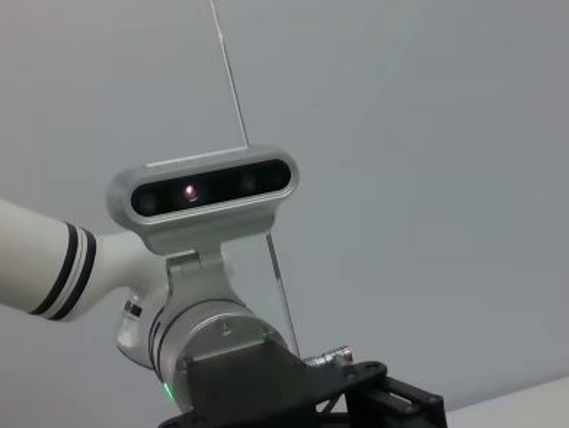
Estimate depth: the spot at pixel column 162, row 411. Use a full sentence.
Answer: The spot at pixel column 162, row 411 sits 33.5 inches from the camera.
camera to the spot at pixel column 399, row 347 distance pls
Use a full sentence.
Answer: The distance between the lens and the spot at pixel column 399, row 347 is 35.0 inches.
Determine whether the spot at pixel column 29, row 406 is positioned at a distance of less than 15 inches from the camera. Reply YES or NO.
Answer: NO
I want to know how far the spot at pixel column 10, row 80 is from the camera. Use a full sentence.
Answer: The camera is separated from the spot at pixel column 10, row 80 by 33.4 inches.
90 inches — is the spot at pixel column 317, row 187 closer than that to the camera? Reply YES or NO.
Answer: YES
